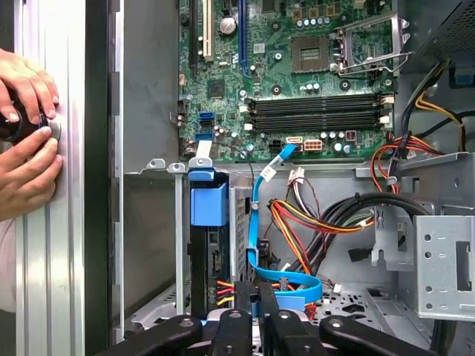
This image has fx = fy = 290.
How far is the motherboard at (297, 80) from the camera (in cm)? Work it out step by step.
Real size ≈ 24.3 cm
Endpoints: (179, 80), (393, 80)
Size in the image = 393 - 179 = 214 px
Distance = focal length * real size / size in the image = 290 * 24.3 / 214 = 32.9 cm
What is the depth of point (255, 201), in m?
0.288
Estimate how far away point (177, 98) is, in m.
0.363
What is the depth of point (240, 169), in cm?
35.4
